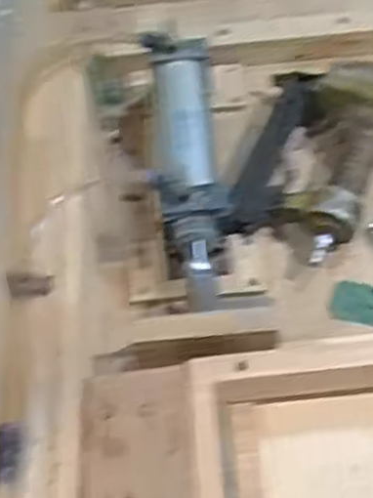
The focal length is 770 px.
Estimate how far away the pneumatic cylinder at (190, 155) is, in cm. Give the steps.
Opposite edges: (165, 33), (204, 312)
Real size ≈ 25.3 cm
Apparent size = √((204 - 165)² + (312 - 33)²) = 282 px
Depth = focal length × real size / apparent size = 770 × 25.3 / 282 = 69.1 cm
